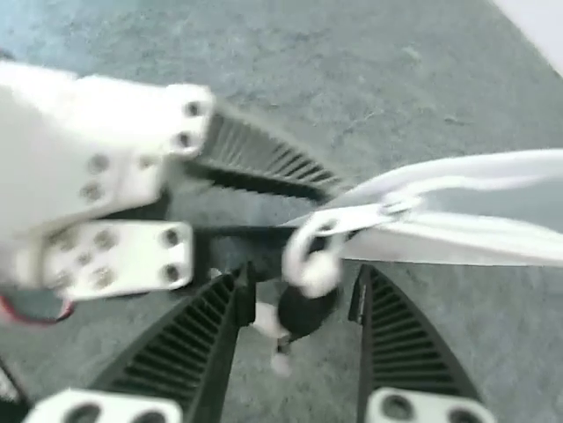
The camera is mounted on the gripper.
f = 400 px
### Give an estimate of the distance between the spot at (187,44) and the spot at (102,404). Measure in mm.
330 mm

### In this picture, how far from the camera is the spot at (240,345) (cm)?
28.5 cm

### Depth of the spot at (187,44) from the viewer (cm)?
34.5 cm

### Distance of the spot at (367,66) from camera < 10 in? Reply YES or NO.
NO

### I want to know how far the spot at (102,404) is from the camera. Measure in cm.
7.3 cm

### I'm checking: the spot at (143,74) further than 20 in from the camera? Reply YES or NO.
NO

